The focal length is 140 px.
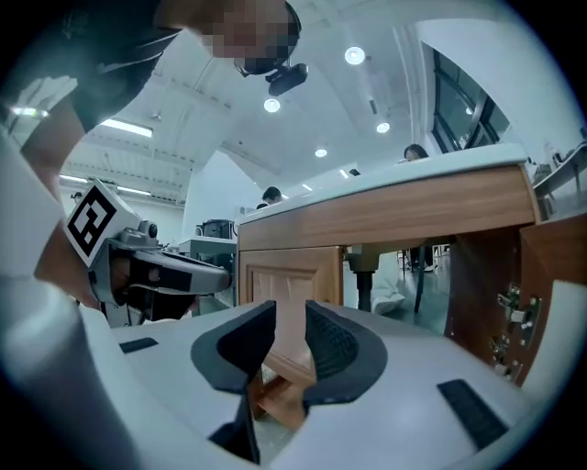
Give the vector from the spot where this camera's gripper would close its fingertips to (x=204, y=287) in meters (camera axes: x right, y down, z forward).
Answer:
(-0.086, 0.008, 0.020)

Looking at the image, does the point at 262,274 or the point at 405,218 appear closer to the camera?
the point at 405,218

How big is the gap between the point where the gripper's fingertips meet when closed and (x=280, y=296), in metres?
0.166

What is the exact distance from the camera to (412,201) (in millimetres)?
133

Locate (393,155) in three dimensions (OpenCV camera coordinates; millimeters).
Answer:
(4316, -3210, 4681)

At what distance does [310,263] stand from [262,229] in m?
0.140

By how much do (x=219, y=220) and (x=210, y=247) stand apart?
182.9cm

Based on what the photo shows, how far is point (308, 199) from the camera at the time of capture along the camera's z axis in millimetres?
231

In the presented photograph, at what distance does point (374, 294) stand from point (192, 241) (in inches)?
45.08

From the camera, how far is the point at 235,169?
4.004m

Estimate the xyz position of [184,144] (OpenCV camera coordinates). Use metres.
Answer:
(-2.256, -1.823, 2.198)

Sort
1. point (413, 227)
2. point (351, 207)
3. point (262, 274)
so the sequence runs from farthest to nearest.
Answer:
point (262, 274) → point (351, 207) → point (413, 227)

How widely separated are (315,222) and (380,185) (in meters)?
0.109

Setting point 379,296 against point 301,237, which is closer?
point 301,237

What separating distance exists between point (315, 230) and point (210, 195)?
3.679 meters

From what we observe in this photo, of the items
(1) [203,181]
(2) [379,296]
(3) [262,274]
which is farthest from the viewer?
(1) [203,181]

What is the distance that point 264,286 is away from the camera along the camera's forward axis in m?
0.286

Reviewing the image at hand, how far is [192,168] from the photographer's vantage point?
280.4 cm

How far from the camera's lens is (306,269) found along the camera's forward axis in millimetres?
219

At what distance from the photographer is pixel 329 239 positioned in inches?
7.91

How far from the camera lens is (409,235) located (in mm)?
133

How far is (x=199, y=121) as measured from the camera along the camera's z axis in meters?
1.771

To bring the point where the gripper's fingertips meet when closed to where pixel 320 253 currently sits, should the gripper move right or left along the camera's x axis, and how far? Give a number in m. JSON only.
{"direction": "right", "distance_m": 0.051}

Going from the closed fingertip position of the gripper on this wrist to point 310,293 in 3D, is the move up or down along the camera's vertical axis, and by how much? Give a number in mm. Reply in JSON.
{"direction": "down", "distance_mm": 48}

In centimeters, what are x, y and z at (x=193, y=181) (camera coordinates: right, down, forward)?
(-220.5, -110.9, 261.1)

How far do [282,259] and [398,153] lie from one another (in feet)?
23.071
